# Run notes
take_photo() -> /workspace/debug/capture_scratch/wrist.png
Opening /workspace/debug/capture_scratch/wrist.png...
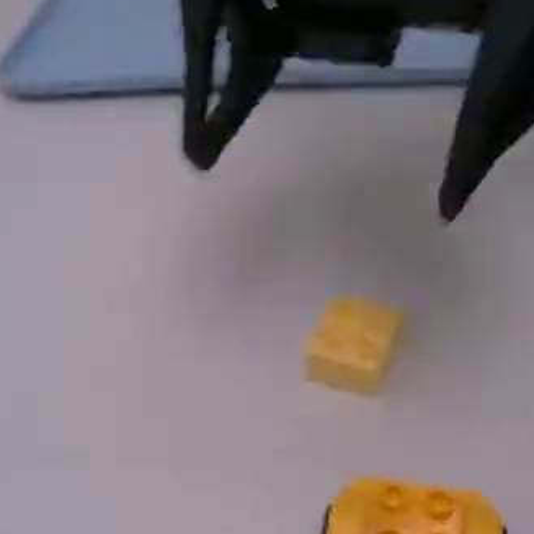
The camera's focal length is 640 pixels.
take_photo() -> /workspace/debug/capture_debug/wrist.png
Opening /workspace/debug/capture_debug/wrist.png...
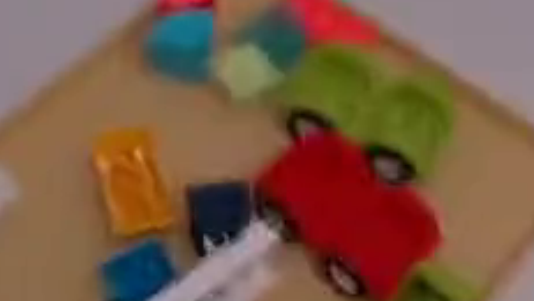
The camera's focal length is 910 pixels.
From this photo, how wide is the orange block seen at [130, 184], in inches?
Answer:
1.3
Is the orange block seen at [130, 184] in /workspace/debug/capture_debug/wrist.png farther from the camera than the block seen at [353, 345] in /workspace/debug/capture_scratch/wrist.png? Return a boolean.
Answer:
true
